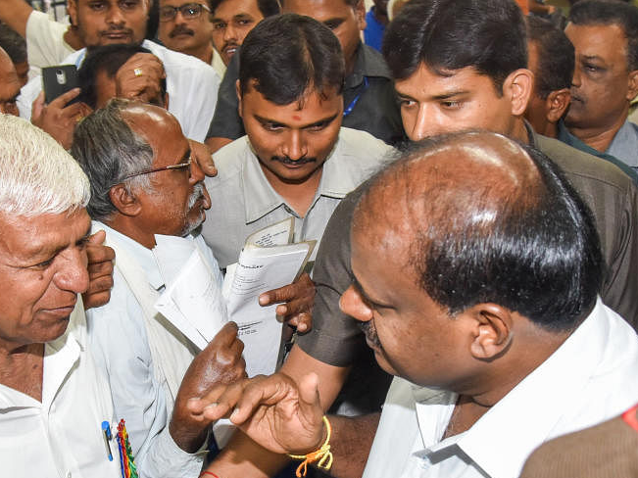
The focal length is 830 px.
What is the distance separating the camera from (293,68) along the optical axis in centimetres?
254

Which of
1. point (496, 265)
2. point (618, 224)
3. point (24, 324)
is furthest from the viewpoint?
point (618, 224)

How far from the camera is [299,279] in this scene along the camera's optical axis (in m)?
2.12

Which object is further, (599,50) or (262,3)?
(262,3)

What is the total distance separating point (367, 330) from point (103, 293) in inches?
29.6

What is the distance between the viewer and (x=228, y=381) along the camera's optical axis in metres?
1.88

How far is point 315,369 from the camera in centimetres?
190

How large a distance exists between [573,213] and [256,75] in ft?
4.93

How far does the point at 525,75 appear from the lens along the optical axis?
86.9 inches

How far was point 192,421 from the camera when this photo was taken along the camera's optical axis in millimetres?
1807

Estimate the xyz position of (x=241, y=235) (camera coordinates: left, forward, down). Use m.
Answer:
(0.25, 2.66, -0.01)

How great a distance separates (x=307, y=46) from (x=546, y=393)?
1.61m

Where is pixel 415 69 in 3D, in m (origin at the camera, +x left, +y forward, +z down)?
(-0.25, 2.17, -0.44)

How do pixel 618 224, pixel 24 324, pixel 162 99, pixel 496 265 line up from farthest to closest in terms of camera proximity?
1. pixel 162 99
2. pixel 618 224
3. pixel 24 324
4. pixel 496 265

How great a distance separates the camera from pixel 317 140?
261 centimetres

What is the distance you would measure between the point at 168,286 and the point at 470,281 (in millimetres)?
961

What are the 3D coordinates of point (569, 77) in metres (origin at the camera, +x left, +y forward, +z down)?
(-0.85, 2.82, -0.55)

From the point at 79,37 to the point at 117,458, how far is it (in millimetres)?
2977

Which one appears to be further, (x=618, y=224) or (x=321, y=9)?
(x=321, y=9)

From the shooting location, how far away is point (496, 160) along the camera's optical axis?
50.3 inches

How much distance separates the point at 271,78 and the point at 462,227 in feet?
4.76

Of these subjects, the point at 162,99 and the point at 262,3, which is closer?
the point at 162,99

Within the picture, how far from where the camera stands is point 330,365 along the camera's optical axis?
1.91 meters
